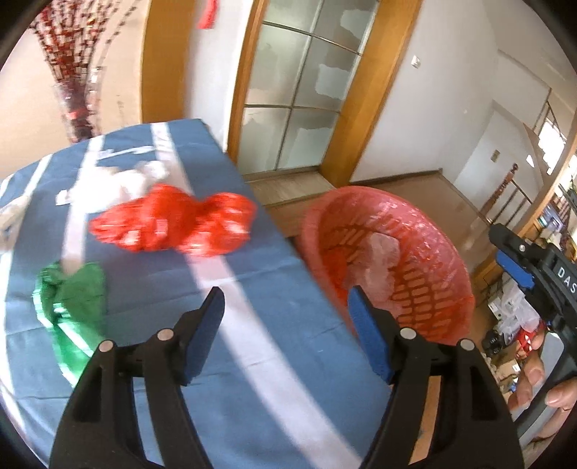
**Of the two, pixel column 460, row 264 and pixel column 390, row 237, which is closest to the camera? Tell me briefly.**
Pixel column 460, row 264, by the look of it.

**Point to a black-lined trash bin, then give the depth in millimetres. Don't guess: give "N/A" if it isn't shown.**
N/A

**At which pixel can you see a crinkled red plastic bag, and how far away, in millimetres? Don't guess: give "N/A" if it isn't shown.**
column 173, row 223, 153 mm

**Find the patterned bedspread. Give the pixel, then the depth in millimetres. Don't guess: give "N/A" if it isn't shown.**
N/A

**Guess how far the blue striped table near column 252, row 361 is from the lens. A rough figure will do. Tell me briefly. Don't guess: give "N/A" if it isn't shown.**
About 132 mm.

